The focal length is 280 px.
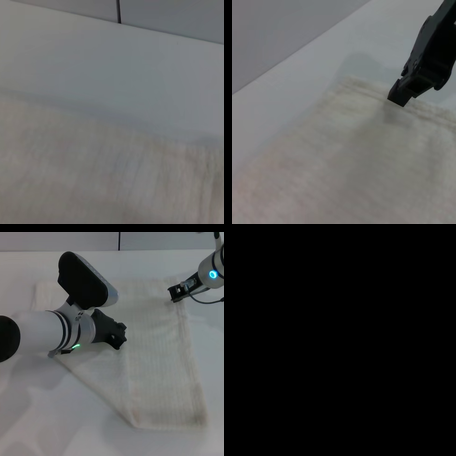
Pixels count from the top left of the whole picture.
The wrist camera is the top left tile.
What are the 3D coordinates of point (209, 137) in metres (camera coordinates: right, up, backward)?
(0.082, -0.022, -0.238)

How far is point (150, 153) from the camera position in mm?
235

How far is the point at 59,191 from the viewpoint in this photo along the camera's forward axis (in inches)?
8.89

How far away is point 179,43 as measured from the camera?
29.1cm

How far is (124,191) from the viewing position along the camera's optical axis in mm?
221

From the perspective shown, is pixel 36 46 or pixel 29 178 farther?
pixel 36 46

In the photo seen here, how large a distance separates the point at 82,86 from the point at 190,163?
12.2 cm

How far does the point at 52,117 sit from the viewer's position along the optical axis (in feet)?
0.853

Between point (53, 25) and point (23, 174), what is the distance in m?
0.170

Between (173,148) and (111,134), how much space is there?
54 mm

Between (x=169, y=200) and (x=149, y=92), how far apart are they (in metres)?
0.100

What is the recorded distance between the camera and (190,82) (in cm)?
26.7

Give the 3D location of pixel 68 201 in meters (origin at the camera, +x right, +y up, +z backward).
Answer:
(-0.033, -0.070, -0.221)

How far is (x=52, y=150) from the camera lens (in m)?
0.244

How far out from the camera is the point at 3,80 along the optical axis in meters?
0.286

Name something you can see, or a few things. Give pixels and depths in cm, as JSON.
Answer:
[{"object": "towel", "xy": [81, 182], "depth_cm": 22.8}, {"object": "grey wall", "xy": [175, 19], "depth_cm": 28.2}]

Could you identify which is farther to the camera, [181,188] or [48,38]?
[48,38]

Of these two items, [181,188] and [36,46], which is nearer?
[181,188]
